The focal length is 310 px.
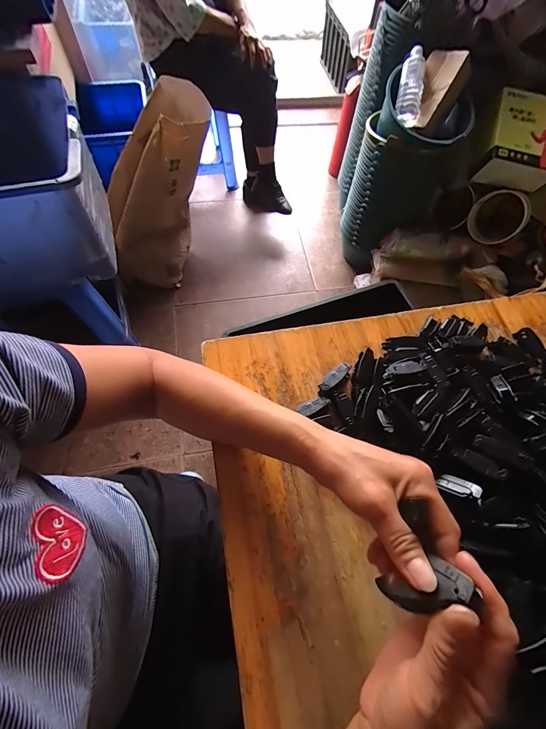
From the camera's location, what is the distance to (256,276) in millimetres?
1392

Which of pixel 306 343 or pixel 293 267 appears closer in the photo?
pixel 306 343

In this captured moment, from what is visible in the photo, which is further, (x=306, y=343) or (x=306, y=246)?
(x=306, y=246)

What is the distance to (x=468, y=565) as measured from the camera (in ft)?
0.622

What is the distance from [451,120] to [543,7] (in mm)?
413

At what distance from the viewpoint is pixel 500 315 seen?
0.426m

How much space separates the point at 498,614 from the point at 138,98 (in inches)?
73.11

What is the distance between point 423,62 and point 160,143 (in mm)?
810

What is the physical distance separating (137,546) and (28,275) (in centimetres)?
65.2

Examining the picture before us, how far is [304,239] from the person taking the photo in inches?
57.87

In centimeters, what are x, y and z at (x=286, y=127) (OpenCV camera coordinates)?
(7.6, -133.7, 175.3)

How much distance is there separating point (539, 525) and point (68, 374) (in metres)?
0.420

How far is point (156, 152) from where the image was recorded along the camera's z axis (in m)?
0.945

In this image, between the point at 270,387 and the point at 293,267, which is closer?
the point at 270,387

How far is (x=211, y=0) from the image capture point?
1115 millimetres

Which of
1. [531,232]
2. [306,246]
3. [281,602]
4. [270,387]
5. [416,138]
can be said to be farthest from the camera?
[306,246]

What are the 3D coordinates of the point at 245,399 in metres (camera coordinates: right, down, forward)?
(-0.025, 0.032, 0.285)

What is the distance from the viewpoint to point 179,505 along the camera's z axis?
0.445 metres

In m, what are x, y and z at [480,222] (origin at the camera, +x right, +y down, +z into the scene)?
(0.766, -0.523, 1.145)

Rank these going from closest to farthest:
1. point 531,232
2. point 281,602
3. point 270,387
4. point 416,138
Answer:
point 281,602
point 270,387
point 416,138
point 531,232

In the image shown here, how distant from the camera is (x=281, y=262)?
4.660 feet

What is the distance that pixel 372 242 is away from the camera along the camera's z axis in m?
1.323

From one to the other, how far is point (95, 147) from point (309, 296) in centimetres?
98.0
